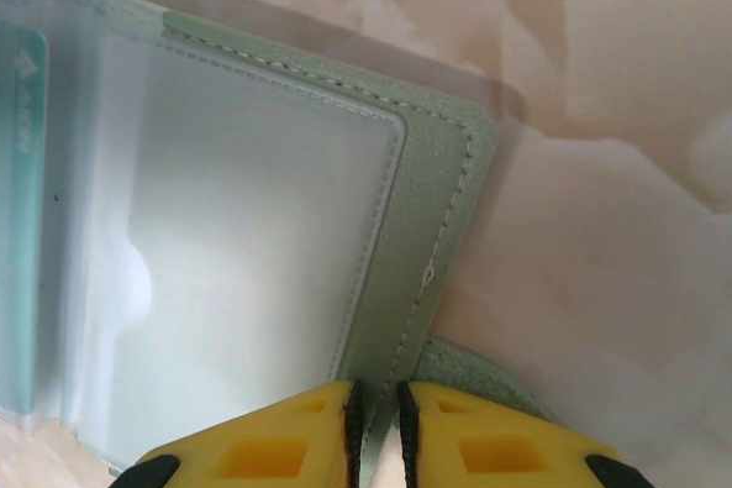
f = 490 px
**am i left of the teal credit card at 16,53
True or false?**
false

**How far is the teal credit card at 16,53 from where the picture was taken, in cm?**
The z-distance from the camera to the teal credit card at 16,53 is 8.8 centimetres.

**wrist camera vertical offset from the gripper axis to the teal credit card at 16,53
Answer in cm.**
According to the wrist camera, the teal credit card at 16,53 sits relative to the claw's center line at 6.2 centimetres up.

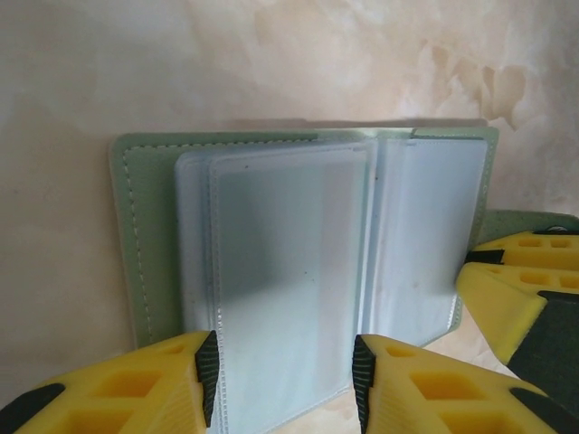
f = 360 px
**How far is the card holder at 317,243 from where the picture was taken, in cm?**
The z-distance from the camera to the card holder at 317,243 is 11.5 centimetres.

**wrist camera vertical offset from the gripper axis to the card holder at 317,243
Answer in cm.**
According to the wrist camera, the card holder at 317,243 sits relative to the claw's center line at 1.5 centimetres up.

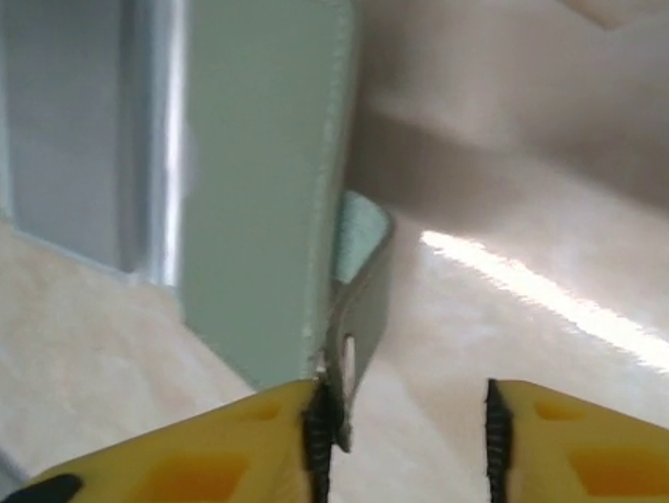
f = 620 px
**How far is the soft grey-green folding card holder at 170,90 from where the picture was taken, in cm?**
The z-distance from the camera to the soft grey-green folding card holder at 170,90 is 16.9 centimetres.

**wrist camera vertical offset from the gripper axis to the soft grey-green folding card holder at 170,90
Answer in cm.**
According to the wrist camera, the soft grey-green folding card holder at 170,90 sits relative to the claw's center line at 2.0 centimetres up.

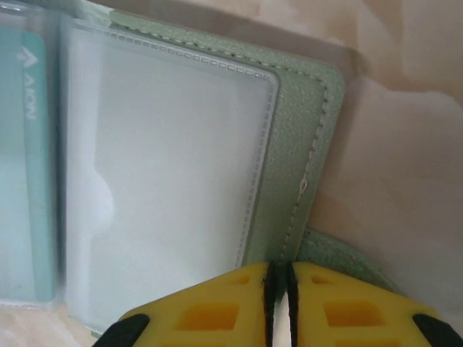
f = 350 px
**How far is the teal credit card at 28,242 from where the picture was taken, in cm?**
The z-distance from the camera to the teal credit card at 28,242 is 10.8 centimetres.

